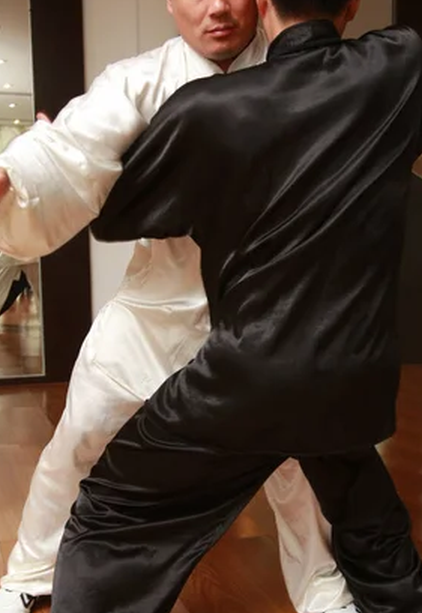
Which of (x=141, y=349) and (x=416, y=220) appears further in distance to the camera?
(x=416, y=220)

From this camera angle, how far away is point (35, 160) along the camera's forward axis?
4.24 feet

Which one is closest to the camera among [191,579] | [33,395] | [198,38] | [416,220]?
[198,38]

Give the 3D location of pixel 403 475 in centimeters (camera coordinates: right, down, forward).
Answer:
(69, 61, 288)

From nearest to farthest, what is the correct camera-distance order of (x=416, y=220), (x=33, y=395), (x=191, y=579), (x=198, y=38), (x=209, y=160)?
(x=209, y=160), (x=198, y=38), (x=191, y=579), (x=33, y=395), (x=416, y=220)

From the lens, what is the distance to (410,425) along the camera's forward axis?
3610 millimetres

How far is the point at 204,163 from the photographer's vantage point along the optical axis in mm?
1251

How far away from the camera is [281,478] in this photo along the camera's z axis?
1806mm

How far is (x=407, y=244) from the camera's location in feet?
18.0

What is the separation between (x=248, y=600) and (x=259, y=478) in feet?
2.03

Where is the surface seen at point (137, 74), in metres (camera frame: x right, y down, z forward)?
(-0.13, -0.42, 1.48)

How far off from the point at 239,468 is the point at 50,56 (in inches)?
154

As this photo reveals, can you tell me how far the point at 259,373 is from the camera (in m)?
1.29

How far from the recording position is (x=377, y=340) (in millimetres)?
1331

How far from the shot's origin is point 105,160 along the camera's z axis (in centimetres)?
132

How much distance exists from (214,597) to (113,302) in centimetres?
79

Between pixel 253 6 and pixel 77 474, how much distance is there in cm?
101

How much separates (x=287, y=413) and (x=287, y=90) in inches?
19.7

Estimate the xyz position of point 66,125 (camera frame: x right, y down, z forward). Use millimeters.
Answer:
(-236, -297, 1351)

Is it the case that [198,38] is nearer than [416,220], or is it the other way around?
[198,38]

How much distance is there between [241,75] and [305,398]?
51cm

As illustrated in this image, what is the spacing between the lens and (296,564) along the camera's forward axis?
5.95ft

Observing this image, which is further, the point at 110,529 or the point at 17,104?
the point at 17,104
